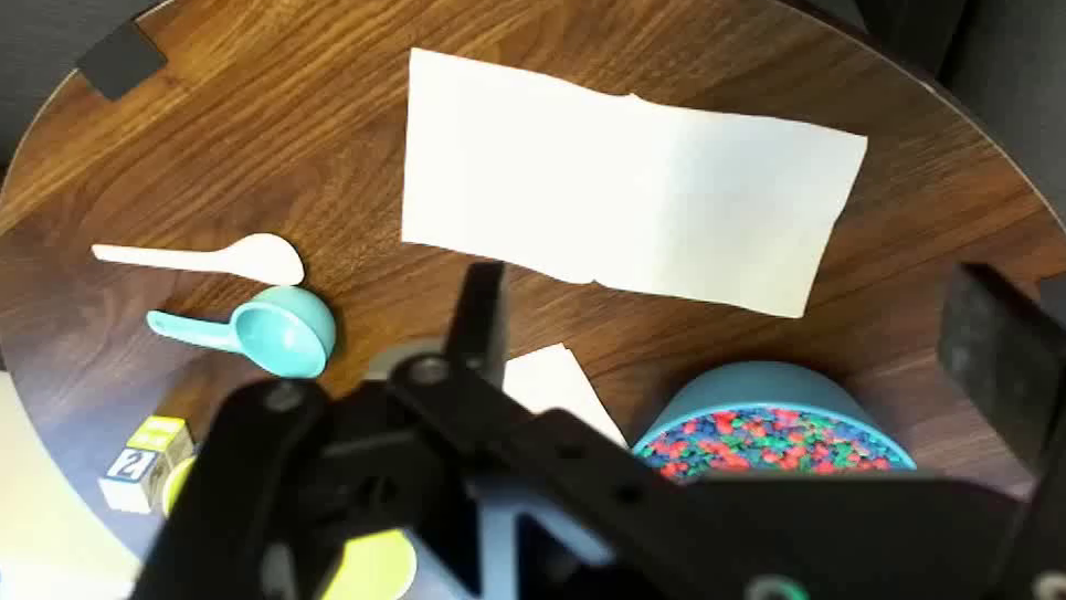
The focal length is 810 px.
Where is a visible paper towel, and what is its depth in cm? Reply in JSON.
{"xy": [648, 198], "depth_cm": 43.4}
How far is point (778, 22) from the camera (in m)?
0.373
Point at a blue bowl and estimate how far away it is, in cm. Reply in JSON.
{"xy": [737, 386], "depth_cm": 44.4}
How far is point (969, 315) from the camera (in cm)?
15.0
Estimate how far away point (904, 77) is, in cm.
38.0
